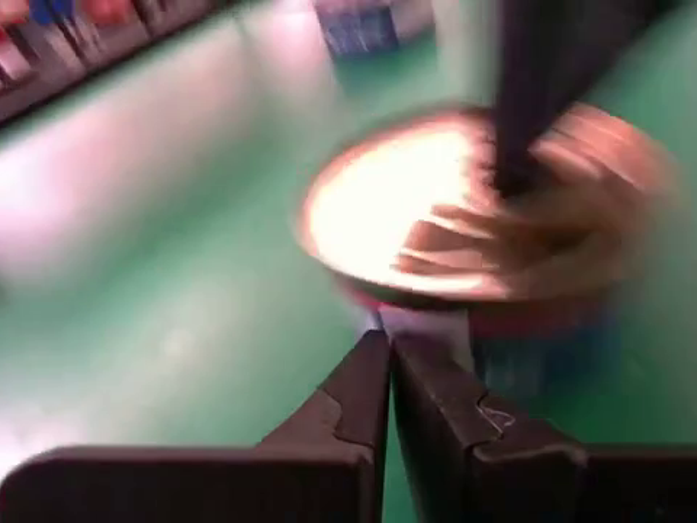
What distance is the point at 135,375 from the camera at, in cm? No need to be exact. 17 cm.
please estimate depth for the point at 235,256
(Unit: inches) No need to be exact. 8 in.
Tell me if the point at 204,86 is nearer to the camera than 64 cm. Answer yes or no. Yes.
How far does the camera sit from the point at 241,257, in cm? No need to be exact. 21 cm.
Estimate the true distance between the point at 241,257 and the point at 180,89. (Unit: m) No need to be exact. 0.29 m.
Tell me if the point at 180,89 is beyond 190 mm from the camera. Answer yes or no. Yes.
